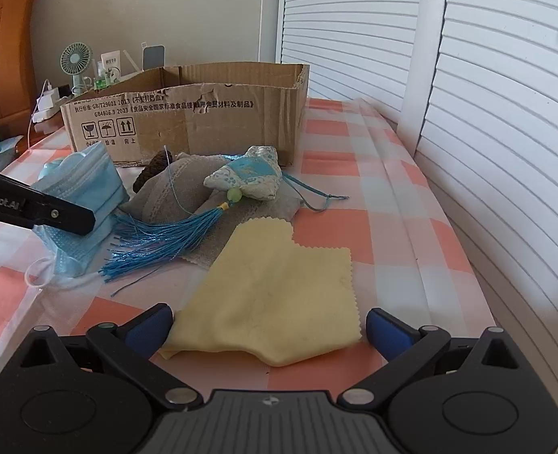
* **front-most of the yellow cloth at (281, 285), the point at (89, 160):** The yellow cloth at (281, 285)
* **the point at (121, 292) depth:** 16cm
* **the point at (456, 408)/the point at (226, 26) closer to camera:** The point at (456, 408)
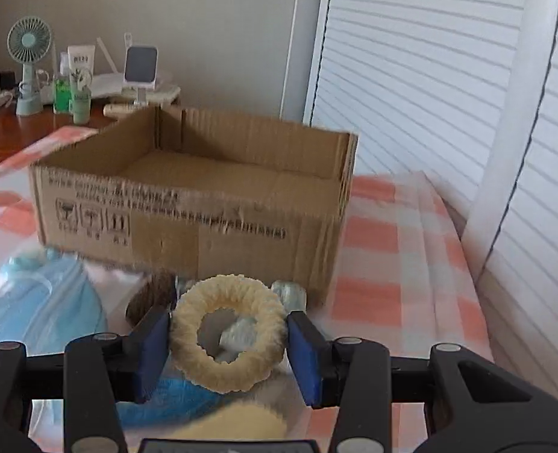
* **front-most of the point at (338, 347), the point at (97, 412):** The point at (97, 412)
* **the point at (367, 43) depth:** 81cm
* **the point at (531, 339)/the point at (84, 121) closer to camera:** The point at (531, 339)
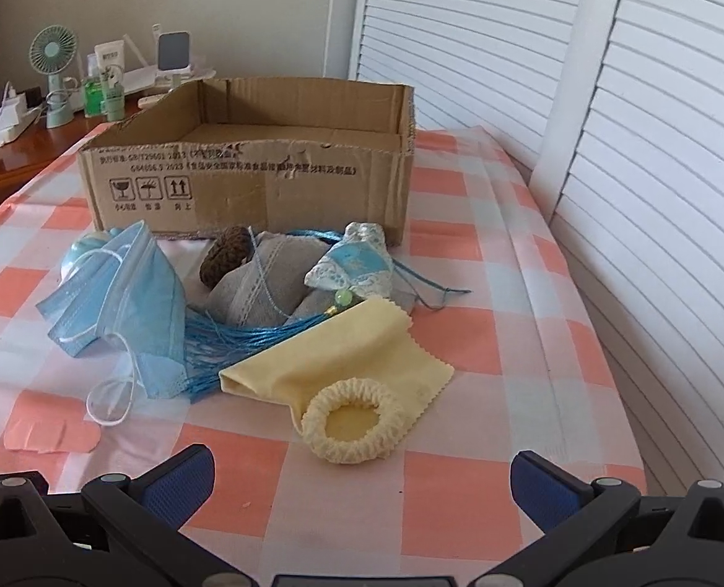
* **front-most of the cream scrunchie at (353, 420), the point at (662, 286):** The cream scrunchie at (353, 420)
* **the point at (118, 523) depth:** 6cm
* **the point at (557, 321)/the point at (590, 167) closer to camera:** The point at (557, 321)
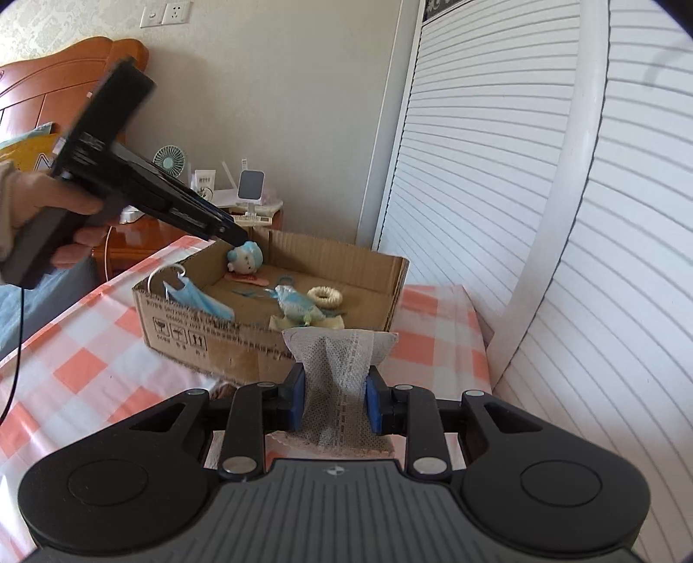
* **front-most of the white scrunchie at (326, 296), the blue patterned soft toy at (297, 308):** The blue patterned soft toy
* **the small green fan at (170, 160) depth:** 75cm
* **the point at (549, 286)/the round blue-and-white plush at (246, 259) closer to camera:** The point at (549, 286)
